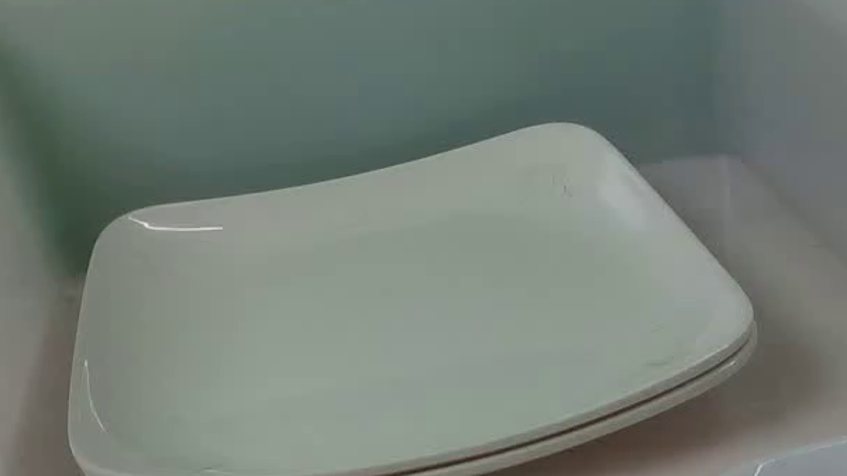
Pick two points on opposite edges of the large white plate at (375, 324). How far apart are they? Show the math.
Physical size ≈ 22.6 cm
Edge pixels: (72, 383), (705, 249)
Apparent size = √((705 − 72)² + (383 − 249)²) = 647 px
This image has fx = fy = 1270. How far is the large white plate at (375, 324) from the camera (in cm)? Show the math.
Distance from the camera = focal length × physical size / apparent size = 1270 × 22.6 / 647 = 44.4 cm
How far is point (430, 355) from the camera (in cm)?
45.7
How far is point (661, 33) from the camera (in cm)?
58.0
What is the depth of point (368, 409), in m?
0.435
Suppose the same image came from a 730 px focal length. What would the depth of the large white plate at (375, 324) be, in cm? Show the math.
Distance from the camera = focal length × physical size / apparent size = 730 × 22.6 / 647 = 25.5 cm
